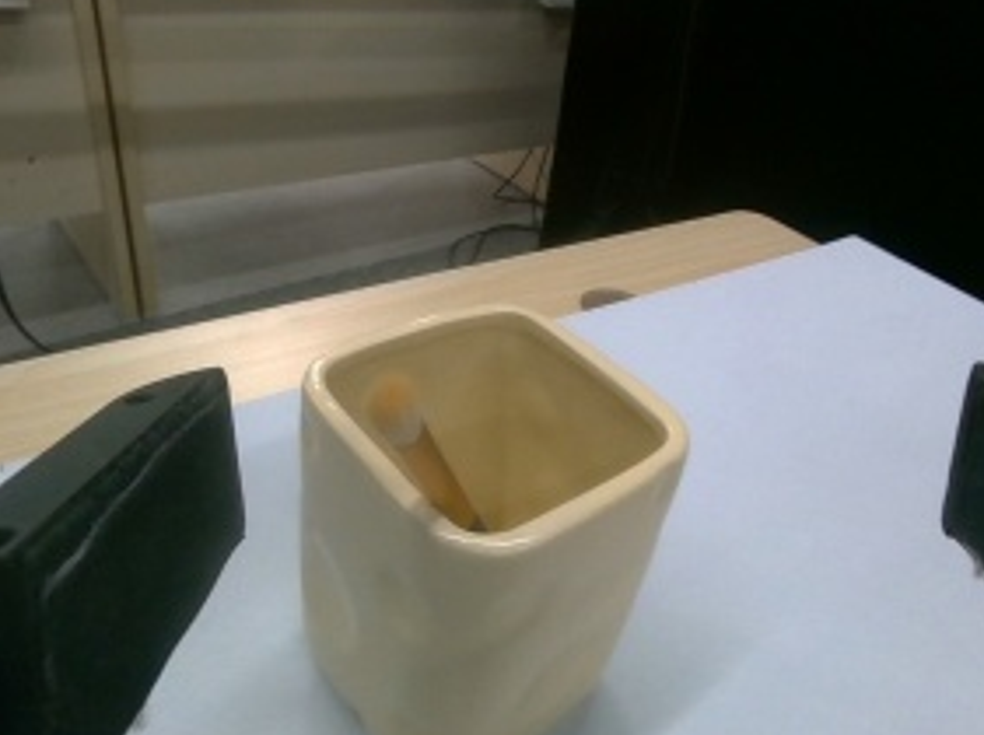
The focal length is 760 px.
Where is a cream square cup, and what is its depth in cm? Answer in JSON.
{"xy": [460, 621], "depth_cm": 16.9}
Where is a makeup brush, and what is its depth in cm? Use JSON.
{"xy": [393, 407], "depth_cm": 14.1}
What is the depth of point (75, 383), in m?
0.370
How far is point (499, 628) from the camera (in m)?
0.172
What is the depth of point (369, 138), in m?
1.582
